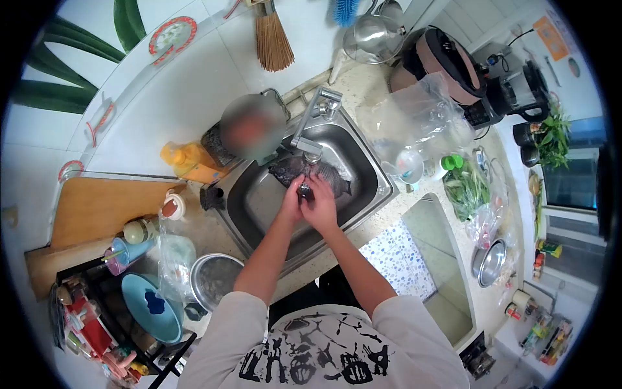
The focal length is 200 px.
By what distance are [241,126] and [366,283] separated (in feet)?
1.684

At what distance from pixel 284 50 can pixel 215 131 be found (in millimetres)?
289

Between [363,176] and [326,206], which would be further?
[363,176]

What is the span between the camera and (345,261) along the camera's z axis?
45.4 cm

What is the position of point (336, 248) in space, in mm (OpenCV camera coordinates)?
(77, 145, 475)

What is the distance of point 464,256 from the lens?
66.0 centimetres

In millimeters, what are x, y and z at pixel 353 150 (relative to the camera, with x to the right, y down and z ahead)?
(199, -166, 805)

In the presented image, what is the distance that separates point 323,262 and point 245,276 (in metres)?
0.311

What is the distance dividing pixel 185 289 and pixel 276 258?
0.444 m

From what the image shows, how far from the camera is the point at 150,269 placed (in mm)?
613

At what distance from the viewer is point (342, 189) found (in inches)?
24.66

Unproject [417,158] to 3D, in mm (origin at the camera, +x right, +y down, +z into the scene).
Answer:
(368, -105, 578)

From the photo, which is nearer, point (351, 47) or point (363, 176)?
point (351, 47)

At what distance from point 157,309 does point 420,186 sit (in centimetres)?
118.7

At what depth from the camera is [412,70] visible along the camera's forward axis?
44.1cm

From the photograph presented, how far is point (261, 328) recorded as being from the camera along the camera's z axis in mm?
290

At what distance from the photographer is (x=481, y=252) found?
24.39 inches

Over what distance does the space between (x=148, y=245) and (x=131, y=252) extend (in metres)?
0.107

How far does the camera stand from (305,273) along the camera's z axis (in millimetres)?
630

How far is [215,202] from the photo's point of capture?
0.592m
